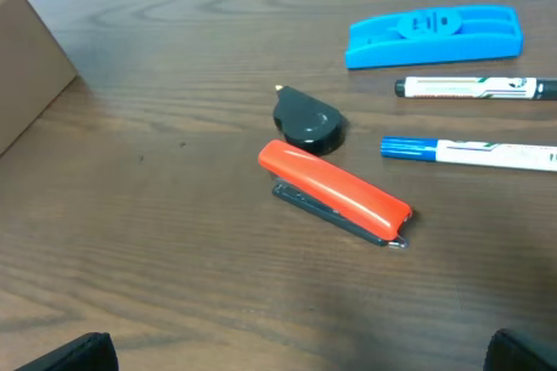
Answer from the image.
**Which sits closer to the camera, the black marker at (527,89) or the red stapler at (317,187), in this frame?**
red stapler

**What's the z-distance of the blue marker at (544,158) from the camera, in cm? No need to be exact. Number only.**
24

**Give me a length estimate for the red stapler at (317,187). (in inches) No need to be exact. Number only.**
4

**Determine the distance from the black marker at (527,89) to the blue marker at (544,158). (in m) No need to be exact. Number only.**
0.07

